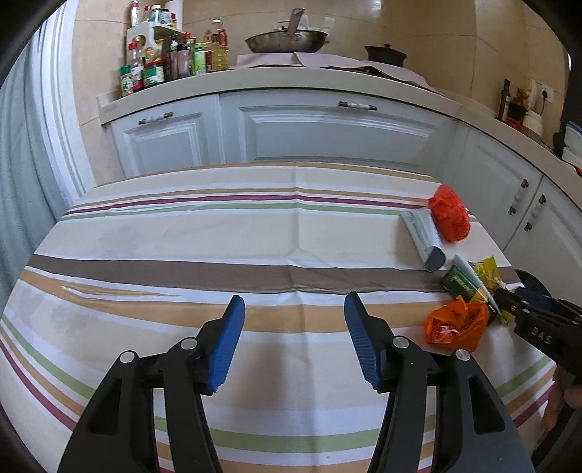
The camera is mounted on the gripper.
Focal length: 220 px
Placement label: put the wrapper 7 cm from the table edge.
Roughly how far is the orange bag near (x=455, y=326) from the white tube near (x=422, y=233) in the actual scene? Give it in cm.
approx 10.8 centimetres
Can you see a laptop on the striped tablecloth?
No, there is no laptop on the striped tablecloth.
I'd like the distance from the camera to the white tube near (x=422, y=233). Give it in cm.
20.5 centimetres.
Range to the green bottle near (x=460, y=286)? Give it in cm.
About 16.0 centimetres from the camera.
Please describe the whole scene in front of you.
I see a table covered with a striped cloth, with a few crumpled wrappers and tubes gathered on its right side. Black gripper fingers reach in from the bottom, and another gripper is at the right edge. Behind the table are pale cabinets and a counter holding bottles, a metal wok and a dark pot.
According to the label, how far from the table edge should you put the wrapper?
The wrapper should go 7 cm from the table edge.
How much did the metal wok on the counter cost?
I can't tell from the photo.
Say whether the orange bag near (x=455, y=326) is located less than 8 centimetres from the camera that shot this. Answer yes or no.
No.
